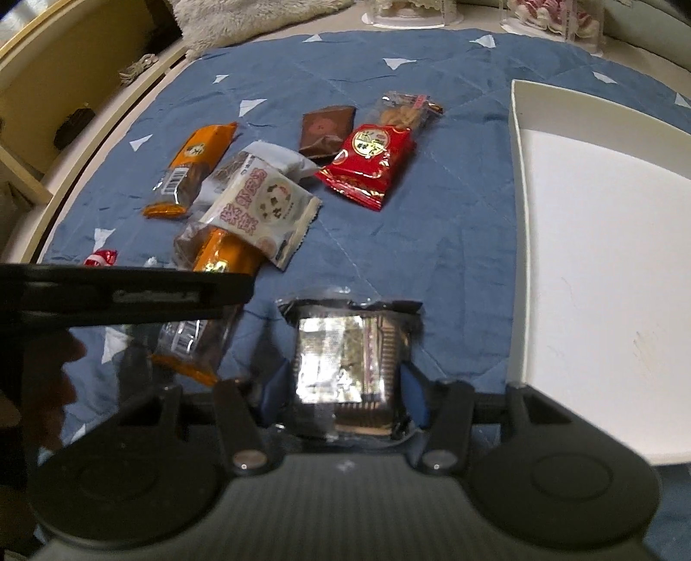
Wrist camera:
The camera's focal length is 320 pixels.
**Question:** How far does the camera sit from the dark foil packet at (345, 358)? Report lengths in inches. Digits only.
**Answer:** 5.2

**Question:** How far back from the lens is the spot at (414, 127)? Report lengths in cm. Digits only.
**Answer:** 24.6

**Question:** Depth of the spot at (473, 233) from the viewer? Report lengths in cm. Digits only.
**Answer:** 21.0

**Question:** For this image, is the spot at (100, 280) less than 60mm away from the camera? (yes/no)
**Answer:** no

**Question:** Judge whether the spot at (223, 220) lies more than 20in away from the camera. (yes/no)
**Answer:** no

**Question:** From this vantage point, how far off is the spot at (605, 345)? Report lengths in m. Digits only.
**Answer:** 0.150

